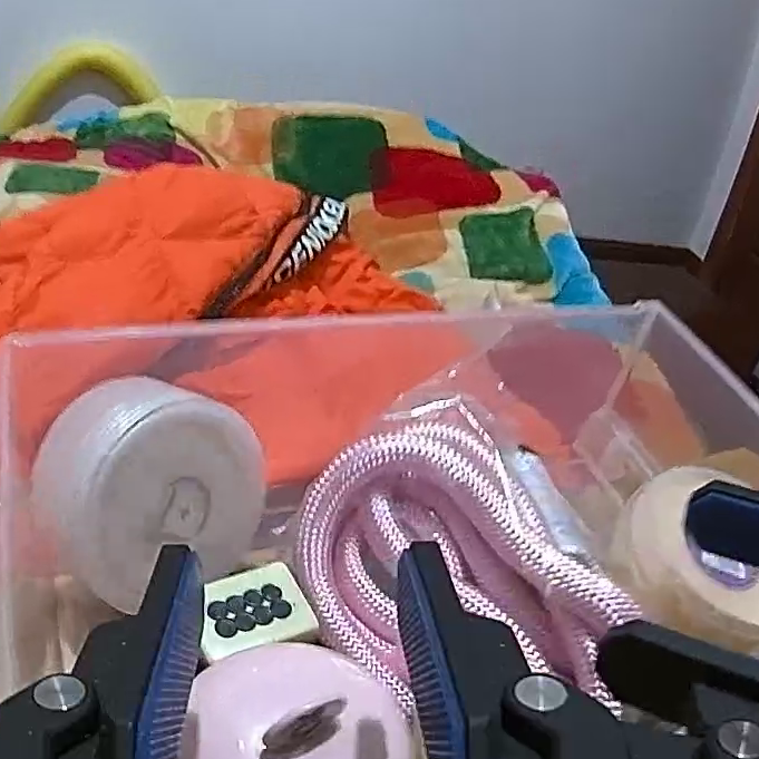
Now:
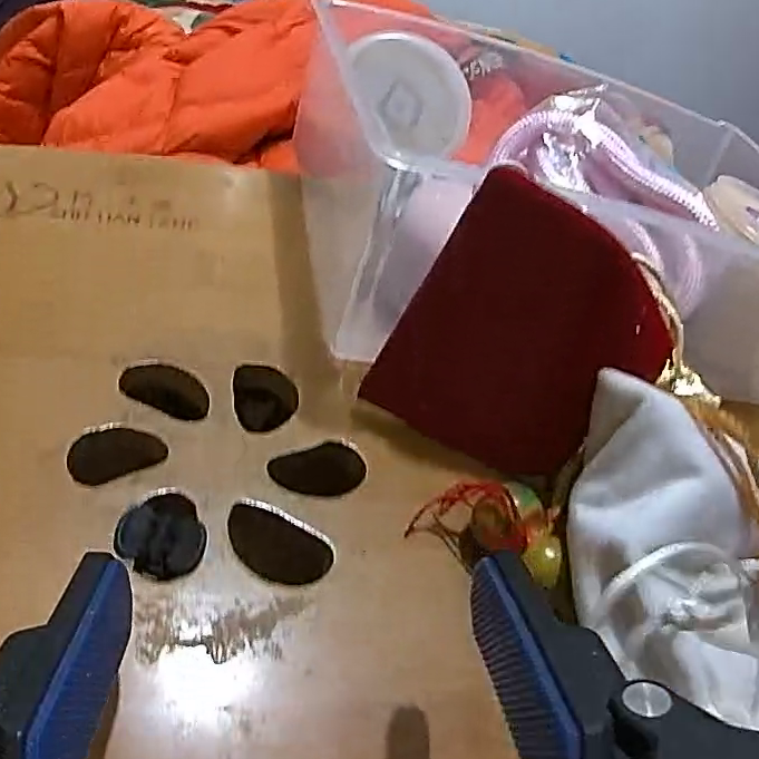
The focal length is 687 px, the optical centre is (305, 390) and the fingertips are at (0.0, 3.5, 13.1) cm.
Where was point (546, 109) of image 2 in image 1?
[384, 431]
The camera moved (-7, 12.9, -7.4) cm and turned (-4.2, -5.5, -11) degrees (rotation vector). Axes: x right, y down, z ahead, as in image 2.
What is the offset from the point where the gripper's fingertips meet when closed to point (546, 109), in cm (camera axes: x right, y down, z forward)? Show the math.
Same point in image 1: (384, 431)
Lens distortion: too large to triangulate
Depth: about 27.9 cm
Right of the camera: about 10.9 cm
Down from the camera: about -12.7 cm
From the fingertips = (right, down, depth) - fingertips = (10.9, -12.7, 27.9) - (0.0, 3.5, 13.1) = (10.9, -16.2, 14.8) cm
Between the fingers? no
